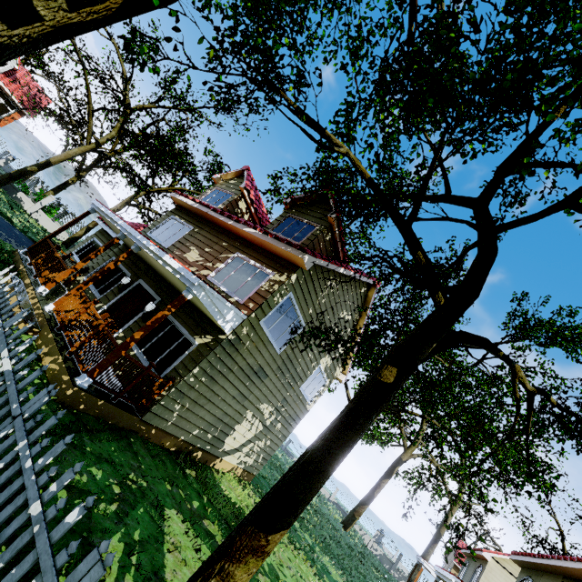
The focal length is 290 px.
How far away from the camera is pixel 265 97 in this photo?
7863mm

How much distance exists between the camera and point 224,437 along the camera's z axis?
9.77m

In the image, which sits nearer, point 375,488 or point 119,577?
point 119,577

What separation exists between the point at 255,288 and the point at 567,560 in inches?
584

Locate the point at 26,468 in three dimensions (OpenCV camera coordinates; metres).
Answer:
(-2.53, 1.70, 2.79)

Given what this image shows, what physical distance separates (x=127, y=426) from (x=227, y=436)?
3997mm

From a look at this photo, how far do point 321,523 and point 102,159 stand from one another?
35741 mm

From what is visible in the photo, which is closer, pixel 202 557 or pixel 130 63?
pixel 130 63

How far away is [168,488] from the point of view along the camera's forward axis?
6.27 metres

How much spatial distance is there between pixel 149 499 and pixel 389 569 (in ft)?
143

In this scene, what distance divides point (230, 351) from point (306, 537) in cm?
1077

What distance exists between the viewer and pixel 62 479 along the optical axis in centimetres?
264

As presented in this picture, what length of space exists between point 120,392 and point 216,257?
5202 mm

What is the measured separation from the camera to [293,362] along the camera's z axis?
10.9m

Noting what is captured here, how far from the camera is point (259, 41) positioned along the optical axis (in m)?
4.72

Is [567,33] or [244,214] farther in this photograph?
[244,214]

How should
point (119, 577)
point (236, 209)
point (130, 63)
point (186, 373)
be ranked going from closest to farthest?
point (119, 577) → point (130, 63) → point (186, 373) → point (236, 209)

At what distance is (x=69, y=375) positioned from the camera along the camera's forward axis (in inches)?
224

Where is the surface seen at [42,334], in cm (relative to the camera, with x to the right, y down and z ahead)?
(-577, 100, 675)

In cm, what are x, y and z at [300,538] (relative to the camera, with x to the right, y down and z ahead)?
(40, 1030, 1209)

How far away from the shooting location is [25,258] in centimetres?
1008

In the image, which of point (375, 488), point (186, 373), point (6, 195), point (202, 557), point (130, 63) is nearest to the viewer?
point (130, 63)

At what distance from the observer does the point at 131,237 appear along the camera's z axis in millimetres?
8625
